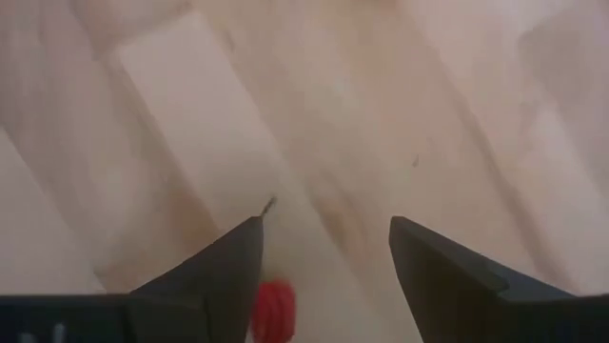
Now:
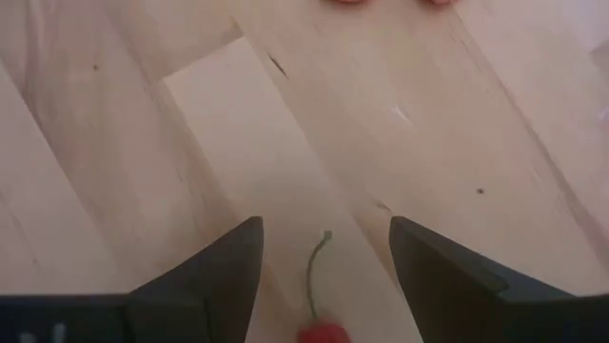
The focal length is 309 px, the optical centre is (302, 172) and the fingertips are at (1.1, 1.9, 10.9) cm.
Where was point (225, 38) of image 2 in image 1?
[179, 12]
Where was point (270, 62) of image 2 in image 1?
[225, 39]
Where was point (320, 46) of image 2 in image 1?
[273, 25]
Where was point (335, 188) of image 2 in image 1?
[289, 164]
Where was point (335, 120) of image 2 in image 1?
[289, 100]
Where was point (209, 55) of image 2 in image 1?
[163, 28]
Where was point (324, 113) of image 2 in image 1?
[279, 93]
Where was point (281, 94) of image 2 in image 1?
[236, 72]
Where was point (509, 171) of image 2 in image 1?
[442, 147]
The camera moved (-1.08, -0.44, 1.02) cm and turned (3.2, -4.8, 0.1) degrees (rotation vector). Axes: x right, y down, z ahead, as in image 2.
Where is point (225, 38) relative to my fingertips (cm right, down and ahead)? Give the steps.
Same point in image 1: (179, 12)
Lens distortion: small, but the point shifts too little to triangulate reliably
Depth by eye ≈ 13.4 cm
Right of the camera = (x - centre x) · depth / focal length = (225 - 302) · 13.4 / 309 = -3.3 cm
Down from the camera = (y - centre y) · depth / focal length = (38 - 172) · 13.4 / 309 = -5.8 cm
From the fingertips = (right, down, depth) - fingertips = (-3.3, -5.8, 13.4) - (1.1, 1.9, 10.9) = (-4.4, -7.7, 2.5) cm
Between the fingers? no
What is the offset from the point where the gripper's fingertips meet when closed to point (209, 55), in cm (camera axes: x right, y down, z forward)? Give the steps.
Same point in image 1: (163, 28)
Lens distortion: small, but the point shifts too little to triangulate reliably
Depth by eye ≈ 13.3 cm
Right of the camera = (x - centre x) · depth / focal length = (209 - 302) · 13.3 / 309 = -4.0 cm
Down from the camera = (y - centre y) · depth / focal length = (55 - 172) · 13.3 / 309 = -5.0 cm
From the fingertips = (right, down, depth) - fingertips = (-4.0, -5.0, 13.3) - (1.1, 1.9, 10.9) = (-5.1, -6.9, 2.4) cm
Between the fingers? no
